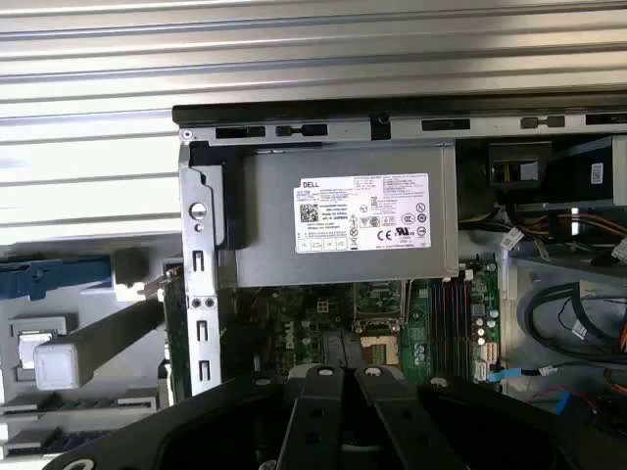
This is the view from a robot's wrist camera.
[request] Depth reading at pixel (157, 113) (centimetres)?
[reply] 37.2
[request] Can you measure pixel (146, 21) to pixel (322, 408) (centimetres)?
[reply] 40.6
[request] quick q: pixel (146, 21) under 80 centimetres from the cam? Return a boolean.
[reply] true
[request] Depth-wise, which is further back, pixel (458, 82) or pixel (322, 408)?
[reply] pixel (458, 82)
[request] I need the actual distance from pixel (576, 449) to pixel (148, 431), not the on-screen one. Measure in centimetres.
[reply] 9.2
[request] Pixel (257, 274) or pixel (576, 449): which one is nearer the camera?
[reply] pixel (576, 449)
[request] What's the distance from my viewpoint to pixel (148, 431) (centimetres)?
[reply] 8.6
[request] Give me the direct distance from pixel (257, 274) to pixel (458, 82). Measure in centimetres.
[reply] 28.5
